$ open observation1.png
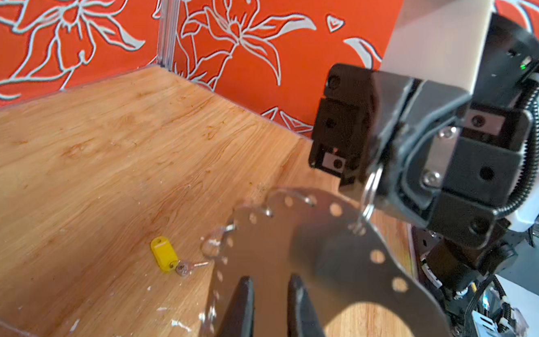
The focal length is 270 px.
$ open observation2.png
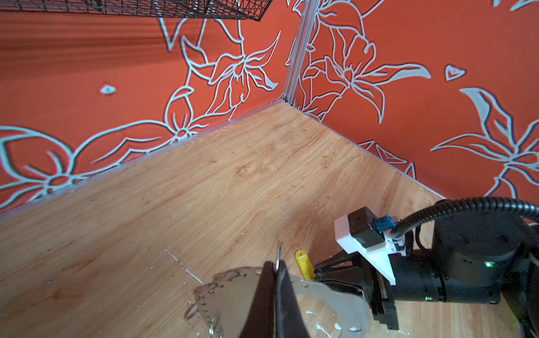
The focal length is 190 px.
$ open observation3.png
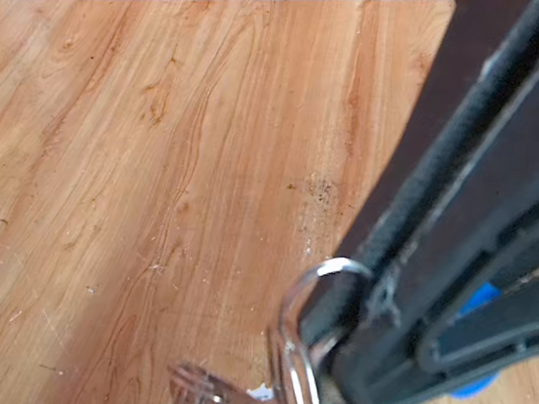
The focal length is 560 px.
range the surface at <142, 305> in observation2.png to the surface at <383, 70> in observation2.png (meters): 0.74
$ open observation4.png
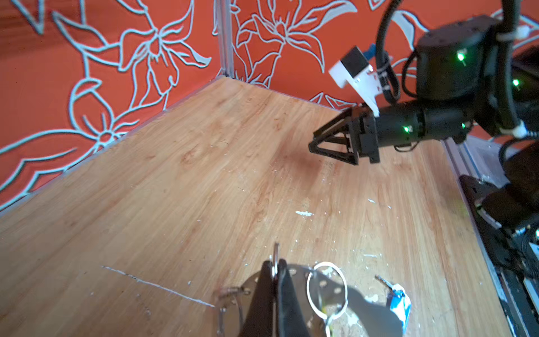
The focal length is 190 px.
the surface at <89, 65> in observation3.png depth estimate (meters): 0.53
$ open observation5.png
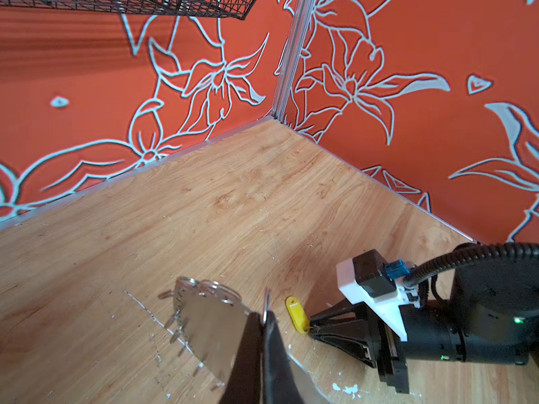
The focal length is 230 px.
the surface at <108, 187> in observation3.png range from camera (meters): 0.43
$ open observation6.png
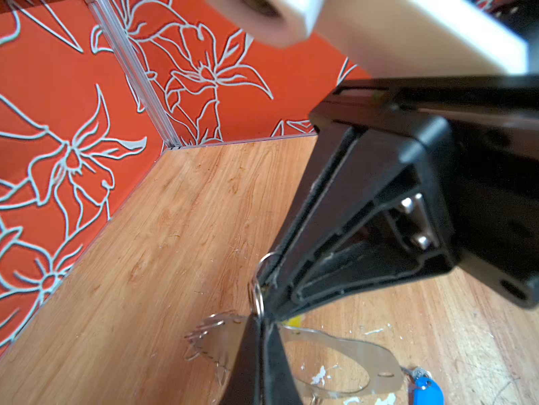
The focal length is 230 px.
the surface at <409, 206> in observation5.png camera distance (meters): 0.58
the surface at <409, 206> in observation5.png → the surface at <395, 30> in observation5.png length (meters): 0.39
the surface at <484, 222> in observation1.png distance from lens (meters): 0.13
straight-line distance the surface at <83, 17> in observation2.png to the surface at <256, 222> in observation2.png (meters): 0.39
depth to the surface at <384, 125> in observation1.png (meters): 0.09
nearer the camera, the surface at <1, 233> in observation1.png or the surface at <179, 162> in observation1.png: surface at <1, 233> in observation1.png
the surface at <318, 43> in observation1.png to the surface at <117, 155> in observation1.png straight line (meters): 0.50
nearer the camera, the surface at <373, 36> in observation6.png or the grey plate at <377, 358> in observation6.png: surface at <373, 36> in observation6.png
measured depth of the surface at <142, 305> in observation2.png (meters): 0.25
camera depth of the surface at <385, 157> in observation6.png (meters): 0.07
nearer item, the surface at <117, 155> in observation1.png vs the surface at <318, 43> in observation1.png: surface at <117, 155> in observation1.png
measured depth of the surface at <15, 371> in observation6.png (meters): 0.32
